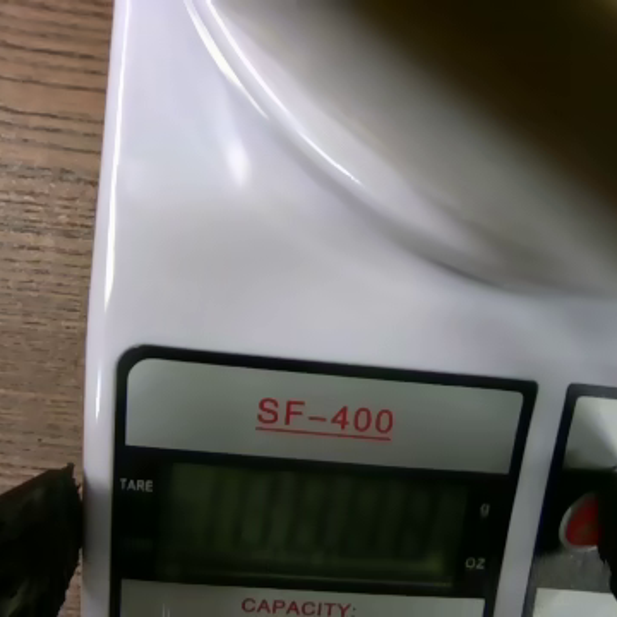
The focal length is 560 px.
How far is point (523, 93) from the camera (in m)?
0.092
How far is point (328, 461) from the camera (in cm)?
9.2
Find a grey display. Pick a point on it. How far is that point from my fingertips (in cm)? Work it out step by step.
Where the fingertips would meet: pixel (346, 506), depth: about 9.5 cm
Grey display: pixel (300, 515), depth: about 9.3 cm
Forward = object depth - fingertip depth = 9.3 - 9.5 = -0.2 cm
Right of the fingertips: about -0.8 cm
Down from the fingertips: about 0.1 cm
Straight-line distance = sqrt(forward^2 + right^2 + down^2) = sqrt((-0.2)^2 + (-0.8)^2 + 0.1^2) = 0.8 cm
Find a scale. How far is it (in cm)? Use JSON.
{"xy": [316, 256], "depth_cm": 8.7}
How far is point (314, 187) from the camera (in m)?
0.086
